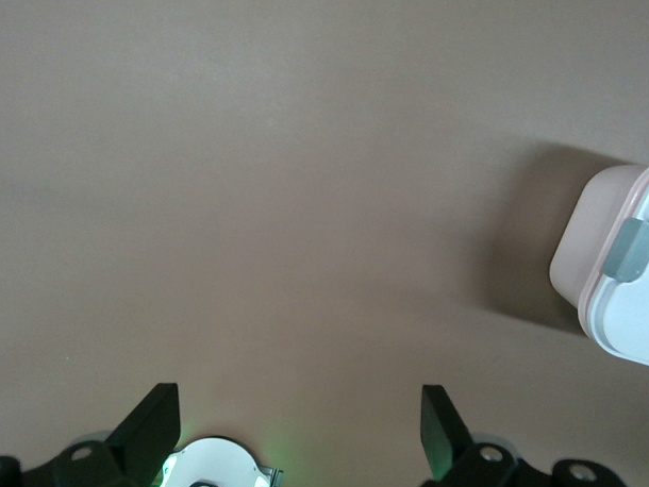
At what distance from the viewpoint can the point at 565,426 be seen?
0.668 meters

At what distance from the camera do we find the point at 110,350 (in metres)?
0.660

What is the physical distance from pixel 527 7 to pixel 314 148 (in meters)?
0.326

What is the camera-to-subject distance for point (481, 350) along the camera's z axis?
64.1 centimetres

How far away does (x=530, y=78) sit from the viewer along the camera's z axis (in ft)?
1.796

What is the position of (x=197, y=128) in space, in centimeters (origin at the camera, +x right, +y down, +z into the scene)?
(-17.7, -16.1, 57.6)

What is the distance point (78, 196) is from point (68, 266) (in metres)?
0.112

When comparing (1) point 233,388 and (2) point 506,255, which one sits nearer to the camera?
(2) point 506,255

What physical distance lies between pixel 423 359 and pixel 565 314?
0.741 ft

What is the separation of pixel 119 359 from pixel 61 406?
0.145 meters

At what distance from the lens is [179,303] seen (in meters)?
0.637

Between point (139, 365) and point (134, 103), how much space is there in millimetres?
405

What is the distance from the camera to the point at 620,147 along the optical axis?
1.853 feet

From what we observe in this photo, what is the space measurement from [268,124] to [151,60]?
17.8 cm

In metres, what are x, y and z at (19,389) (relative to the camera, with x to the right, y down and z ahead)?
(-0.511, 0.245, 0.682)

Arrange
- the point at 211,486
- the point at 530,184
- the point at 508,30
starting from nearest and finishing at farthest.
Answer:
1. the point at 508,30
2. the point at 530,184
3. the point at 211,486

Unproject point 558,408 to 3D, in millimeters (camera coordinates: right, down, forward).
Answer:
(381, 270, 661)

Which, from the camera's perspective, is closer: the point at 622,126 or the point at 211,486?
the point at 622,126

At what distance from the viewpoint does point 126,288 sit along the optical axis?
24.97 inches

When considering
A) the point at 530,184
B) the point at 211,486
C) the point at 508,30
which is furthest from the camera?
the point at 211,486

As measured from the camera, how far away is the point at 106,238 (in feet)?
2.022

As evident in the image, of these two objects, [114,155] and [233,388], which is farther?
[233,388]

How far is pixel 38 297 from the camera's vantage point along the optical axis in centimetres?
64.2
